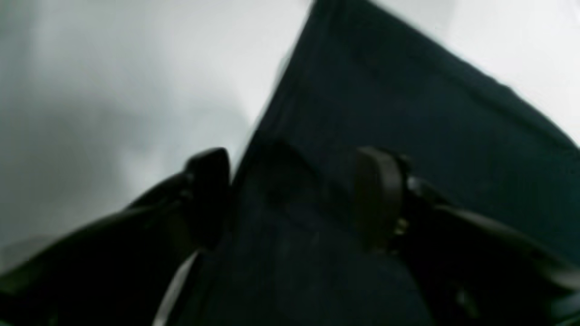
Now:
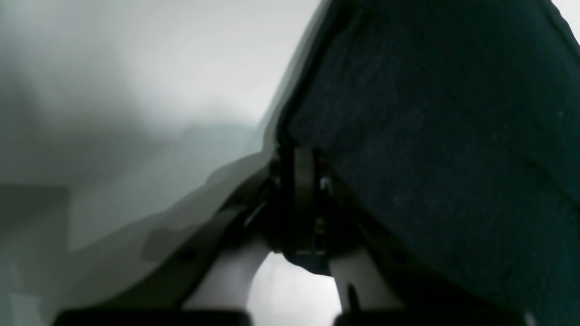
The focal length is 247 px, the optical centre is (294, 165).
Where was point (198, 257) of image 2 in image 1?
on the gripper
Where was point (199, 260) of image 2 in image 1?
on the gripper
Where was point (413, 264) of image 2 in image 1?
on the gripper
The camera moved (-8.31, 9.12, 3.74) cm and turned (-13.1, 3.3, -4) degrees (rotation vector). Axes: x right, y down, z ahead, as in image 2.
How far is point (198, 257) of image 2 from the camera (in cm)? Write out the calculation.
Match in image 1: it moves with the camera, so can't triangulate
Estimated depth ≈ 6.1 cm
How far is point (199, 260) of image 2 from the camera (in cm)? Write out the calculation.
Match in image 1: it moves with the camera, so can't triangulate
Estimated depth ≈ 6.0 cm
